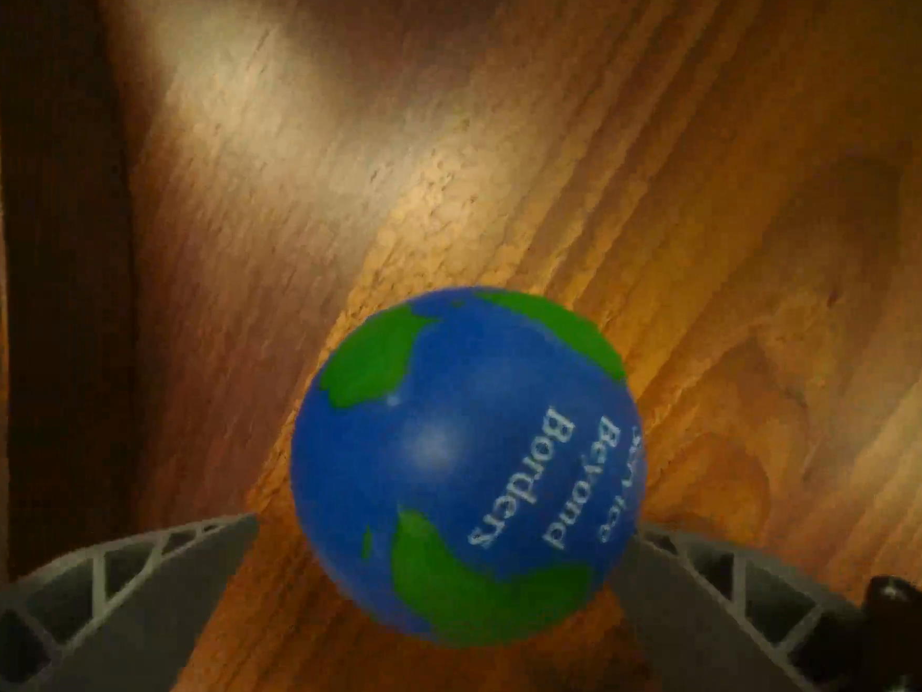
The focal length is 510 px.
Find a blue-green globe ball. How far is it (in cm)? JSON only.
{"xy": [468, 463], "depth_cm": 6.6}
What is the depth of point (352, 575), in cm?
7.5
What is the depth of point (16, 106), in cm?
8.4
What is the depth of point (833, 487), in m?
0.125
